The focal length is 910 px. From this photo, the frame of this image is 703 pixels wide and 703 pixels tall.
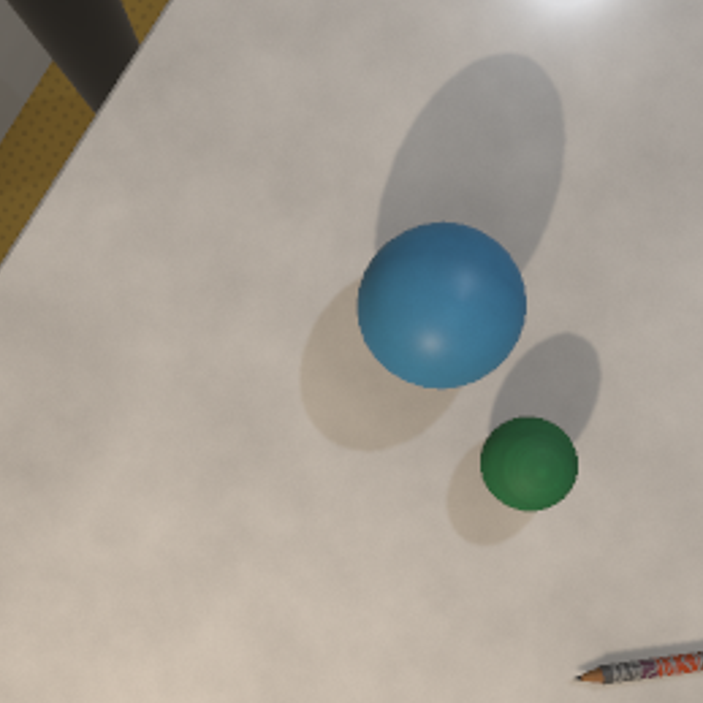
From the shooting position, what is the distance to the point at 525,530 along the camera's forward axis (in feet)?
1.360

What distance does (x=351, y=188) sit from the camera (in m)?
0.401

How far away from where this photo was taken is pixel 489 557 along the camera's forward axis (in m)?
0.413

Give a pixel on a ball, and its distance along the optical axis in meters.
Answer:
[441, 305], 0.340 meters

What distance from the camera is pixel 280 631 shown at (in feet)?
1.327

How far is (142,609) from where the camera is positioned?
397mm

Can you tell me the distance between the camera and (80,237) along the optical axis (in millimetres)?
389

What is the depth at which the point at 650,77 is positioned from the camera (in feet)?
1.355

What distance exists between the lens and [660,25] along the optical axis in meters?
0.413

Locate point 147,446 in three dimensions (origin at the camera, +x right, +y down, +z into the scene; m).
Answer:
(-0.091, 0.042, 0.395)

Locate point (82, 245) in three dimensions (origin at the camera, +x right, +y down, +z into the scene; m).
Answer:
(-0.118, -0.046, 0.389)
